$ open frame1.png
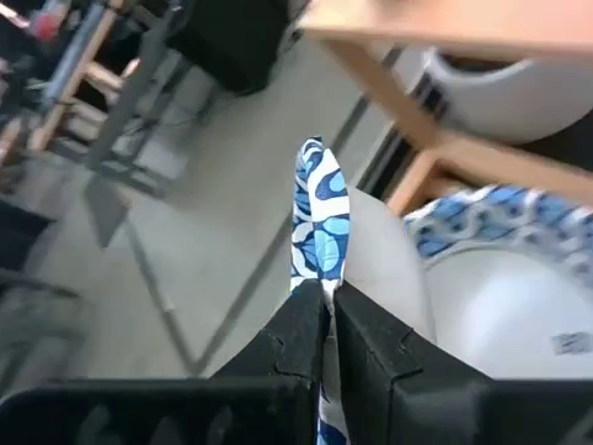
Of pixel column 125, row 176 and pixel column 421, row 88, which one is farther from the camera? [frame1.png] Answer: Pixel column 125, row 176 is more distant.
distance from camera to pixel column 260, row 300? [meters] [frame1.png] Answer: Looks like 1.707 meters.
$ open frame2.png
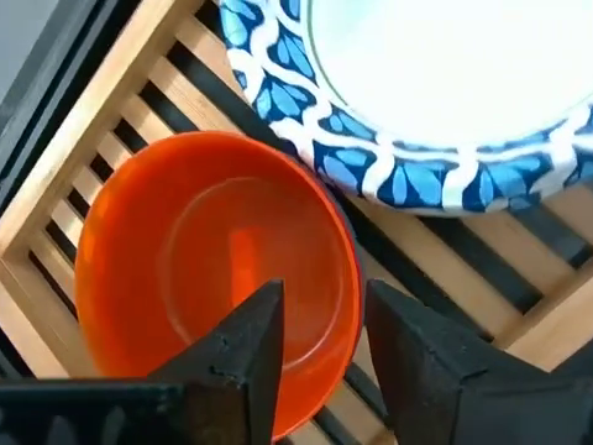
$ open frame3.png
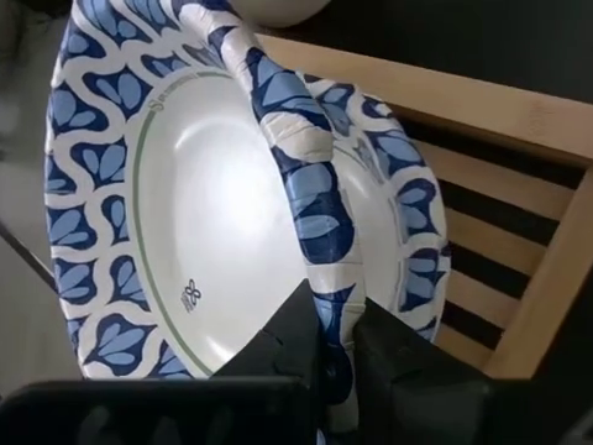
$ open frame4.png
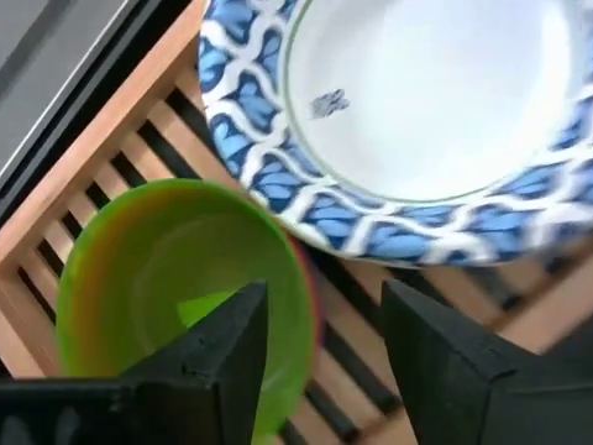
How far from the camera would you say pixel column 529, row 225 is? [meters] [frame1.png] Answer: Pixel column 529, row 225 sits about 0.215 meters away.
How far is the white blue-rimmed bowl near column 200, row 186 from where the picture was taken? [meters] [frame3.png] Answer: Estimated at 0.180 meters.
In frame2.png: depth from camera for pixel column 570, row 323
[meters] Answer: About 0.164 meters from the camera.
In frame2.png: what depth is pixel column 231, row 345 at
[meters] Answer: Close to 0.068 meters.
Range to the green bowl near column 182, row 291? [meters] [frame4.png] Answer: It's roughly 0.225 meters from the lens.
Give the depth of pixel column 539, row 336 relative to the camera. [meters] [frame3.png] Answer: It's about 0.170 meters away.
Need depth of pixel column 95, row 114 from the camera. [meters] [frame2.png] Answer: Maybe 0.222 meters.
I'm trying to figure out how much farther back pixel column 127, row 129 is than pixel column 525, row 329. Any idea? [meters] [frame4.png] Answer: Approximately 0.052 meters.
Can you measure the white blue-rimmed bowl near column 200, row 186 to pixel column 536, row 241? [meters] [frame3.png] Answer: Straight line: 0.152 meters.
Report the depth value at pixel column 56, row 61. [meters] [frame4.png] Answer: 1.313 meters from the camera.
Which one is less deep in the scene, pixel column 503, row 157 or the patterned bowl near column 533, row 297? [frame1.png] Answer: That would be the patterned bowl near column 533, row 297.
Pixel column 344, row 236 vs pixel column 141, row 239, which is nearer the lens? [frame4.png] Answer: The closer one is pixel column 344, row 236.
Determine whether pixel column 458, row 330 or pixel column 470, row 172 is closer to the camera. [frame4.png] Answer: Going with pixel column 458, row 330.
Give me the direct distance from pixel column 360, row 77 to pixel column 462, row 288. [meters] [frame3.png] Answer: That's roughly 0.117 meters.
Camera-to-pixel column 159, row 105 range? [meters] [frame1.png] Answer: I'd estimate 2.783 meters.
